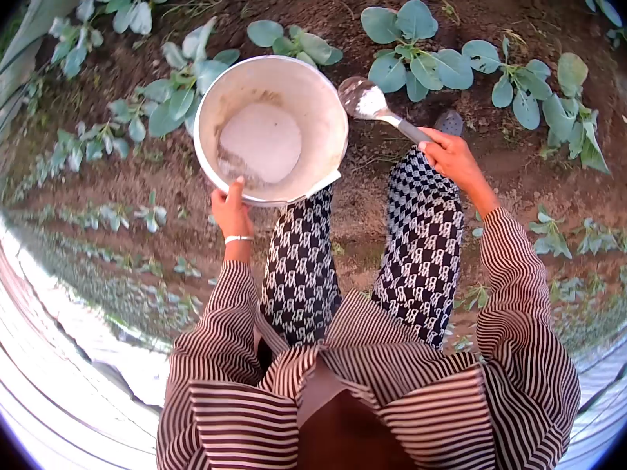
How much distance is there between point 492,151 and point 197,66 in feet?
3.697

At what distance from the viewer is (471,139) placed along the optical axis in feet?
2.392

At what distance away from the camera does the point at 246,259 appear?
41.6 centimetres

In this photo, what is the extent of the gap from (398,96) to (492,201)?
0.557 meters

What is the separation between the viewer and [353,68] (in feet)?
2.007

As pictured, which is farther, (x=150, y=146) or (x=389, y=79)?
(x=150, y=146)

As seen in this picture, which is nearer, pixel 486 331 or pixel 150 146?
pixel 486 331

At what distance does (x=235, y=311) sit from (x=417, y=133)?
1.396 ft

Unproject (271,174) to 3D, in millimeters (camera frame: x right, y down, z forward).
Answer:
(-137, -197, 755)

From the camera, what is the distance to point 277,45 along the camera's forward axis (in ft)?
1.580

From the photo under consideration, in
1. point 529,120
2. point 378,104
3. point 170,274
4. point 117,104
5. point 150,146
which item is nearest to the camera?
point 378,104

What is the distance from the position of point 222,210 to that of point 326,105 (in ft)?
1.055

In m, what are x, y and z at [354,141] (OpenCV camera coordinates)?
(0.157, -0.355, 0.854)

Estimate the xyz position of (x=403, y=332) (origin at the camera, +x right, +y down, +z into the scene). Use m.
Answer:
(0.173, 0.191, 0.419)

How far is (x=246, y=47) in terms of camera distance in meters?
0.575

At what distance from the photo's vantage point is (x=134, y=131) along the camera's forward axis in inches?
29.29

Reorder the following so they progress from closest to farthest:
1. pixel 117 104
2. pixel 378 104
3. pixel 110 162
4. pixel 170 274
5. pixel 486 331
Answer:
pixel 486 331, pixel 378 104, pixel 117 104, pixel 110 162, pixel 170 274

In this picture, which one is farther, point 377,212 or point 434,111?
point 377,212

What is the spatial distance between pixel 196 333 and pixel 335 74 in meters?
0.778

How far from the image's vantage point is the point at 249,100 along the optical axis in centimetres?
56.4

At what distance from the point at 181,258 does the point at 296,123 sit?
1459 millimetres

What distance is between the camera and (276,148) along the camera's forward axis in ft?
2.351

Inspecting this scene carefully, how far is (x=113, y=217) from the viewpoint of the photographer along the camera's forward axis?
111.8 cm
